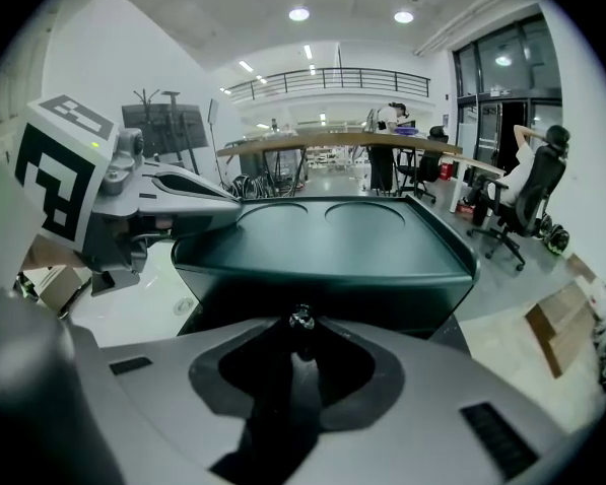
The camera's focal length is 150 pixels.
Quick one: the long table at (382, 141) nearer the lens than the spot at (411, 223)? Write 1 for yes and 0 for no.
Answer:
0
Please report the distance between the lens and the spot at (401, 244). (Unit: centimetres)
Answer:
about 11.2 centimetres
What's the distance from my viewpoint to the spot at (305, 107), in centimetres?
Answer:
about 432.0 centimetres
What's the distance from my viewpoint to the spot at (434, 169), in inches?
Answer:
about 65.2 inches
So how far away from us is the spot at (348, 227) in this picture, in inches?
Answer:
about 5.4 inches
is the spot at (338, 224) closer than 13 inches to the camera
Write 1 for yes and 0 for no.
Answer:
1
